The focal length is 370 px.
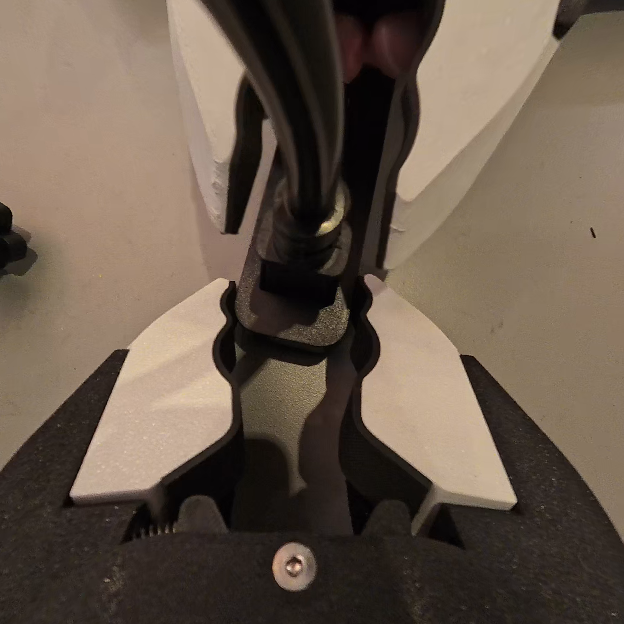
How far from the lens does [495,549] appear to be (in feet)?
0.186

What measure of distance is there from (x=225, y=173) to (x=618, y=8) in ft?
0.743

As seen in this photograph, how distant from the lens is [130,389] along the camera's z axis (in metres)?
0.080

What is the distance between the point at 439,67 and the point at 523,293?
10.5cm

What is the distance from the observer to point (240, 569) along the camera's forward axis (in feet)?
0.161

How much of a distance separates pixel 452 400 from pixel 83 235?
0.150m

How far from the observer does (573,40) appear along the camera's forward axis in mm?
179

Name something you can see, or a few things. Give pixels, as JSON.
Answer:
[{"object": "ribbed cord collar", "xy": [302, 237]}]

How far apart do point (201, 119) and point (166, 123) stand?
9.4cm

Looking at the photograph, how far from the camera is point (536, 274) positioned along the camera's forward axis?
15.4cm

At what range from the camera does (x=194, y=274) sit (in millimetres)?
147

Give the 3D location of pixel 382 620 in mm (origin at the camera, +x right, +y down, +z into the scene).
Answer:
(8, 37, 46)

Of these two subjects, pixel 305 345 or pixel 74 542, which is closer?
pixel 74 542

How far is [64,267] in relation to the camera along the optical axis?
145 millimetres

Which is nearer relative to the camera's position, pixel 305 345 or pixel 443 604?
pixel 443 604

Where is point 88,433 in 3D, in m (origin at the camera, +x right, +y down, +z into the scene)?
(-0.043, 0.023, 0.070)

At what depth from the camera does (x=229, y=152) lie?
0.085 m
